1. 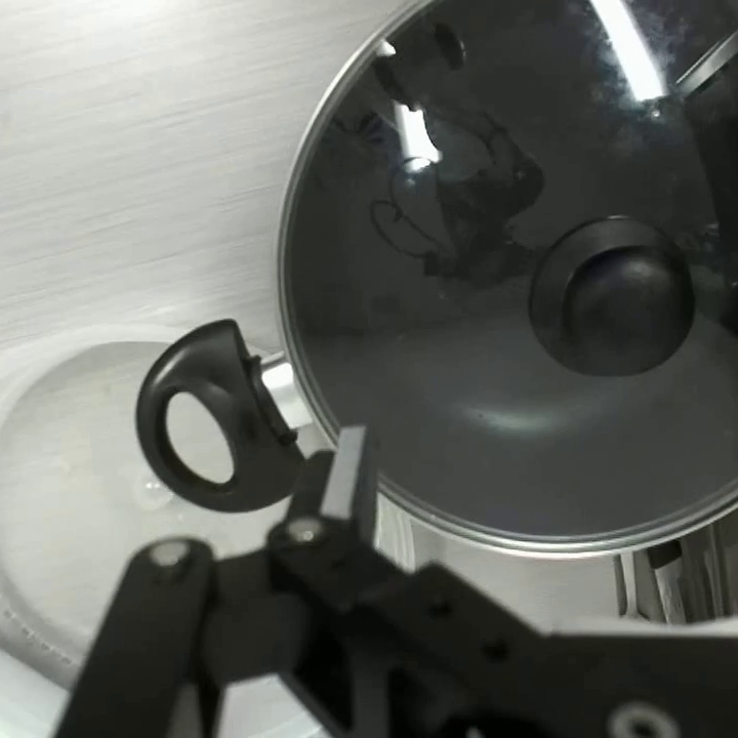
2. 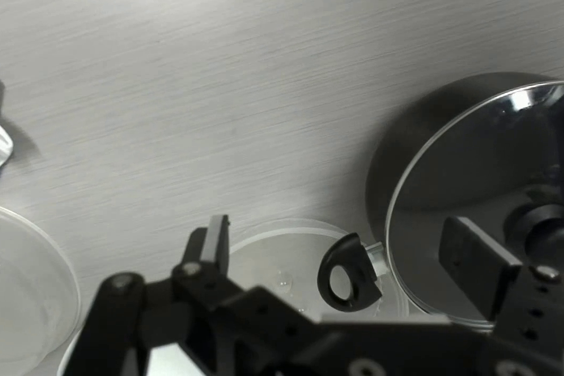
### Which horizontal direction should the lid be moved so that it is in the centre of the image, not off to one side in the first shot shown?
Left.

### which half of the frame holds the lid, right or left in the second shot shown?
Right.

